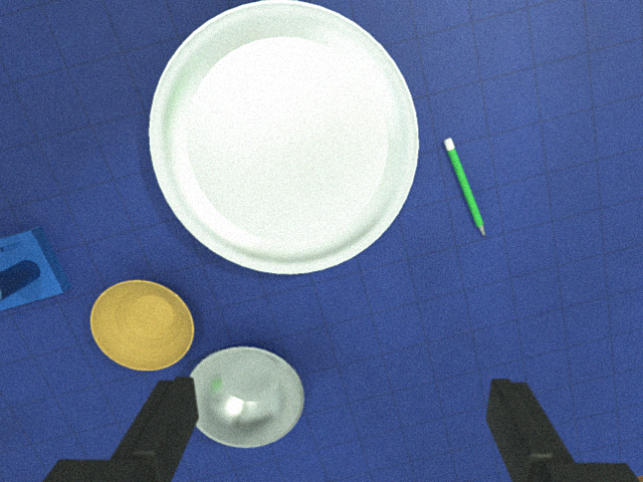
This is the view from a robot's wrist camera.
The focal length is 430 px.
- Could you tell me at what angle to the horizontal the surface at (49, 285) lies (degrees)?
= 0
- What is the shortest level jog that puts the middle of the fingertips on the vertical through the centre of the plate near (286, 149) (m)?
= 0.068
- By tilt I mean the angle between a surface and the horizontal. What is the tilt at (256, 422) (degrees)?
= 55
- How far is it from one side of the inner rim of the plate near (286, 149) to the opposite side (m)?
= 0.219
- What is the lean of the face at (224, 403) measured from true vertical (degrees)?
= 47
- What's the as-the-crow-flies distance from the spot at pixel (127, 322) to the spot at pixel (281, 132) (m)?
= 0.238
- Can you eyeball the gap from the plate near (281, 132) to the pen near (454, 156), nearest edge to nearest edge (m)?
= 0.035
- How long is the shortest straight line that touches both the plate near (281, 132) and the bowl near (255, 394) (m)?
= 0.072
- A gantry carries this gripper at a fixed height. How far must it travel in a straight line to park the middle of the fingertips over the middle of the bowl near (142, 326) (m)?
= 0.197
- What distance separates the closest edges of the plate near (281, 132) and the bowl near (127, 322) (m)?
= 0.055
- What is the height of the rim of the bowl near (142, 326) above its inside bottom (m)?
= 0.026
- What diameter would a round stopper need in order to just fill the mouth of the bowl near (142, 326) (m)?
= 0.089
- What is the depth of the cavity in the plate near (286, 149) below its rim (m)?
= 0.026
